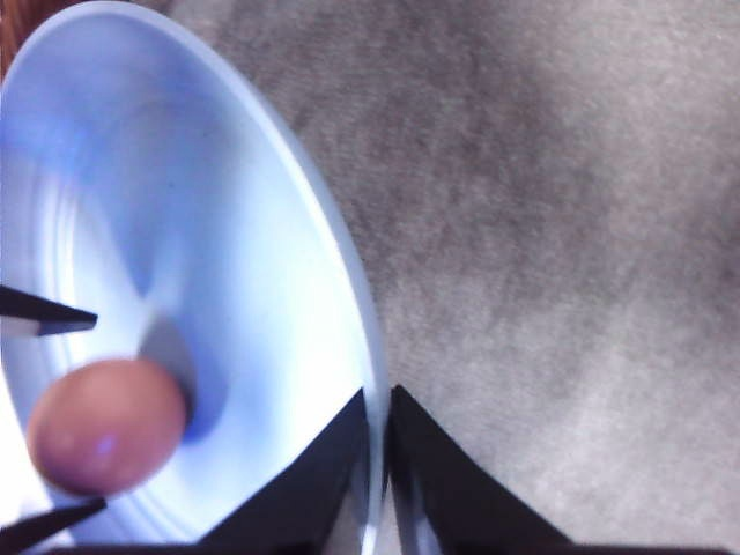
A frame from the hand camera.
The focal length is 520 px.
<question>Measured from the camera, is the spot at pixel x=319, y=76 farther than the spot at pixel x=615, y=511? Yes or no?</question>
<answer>yes</answer>
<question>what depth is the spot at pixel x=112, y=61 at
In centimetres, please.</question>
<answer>14.7</answer>
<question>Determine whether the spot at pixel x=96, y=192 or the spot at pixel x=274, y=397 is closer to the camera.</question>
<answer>spot at pixel x=274, y=397</answer>
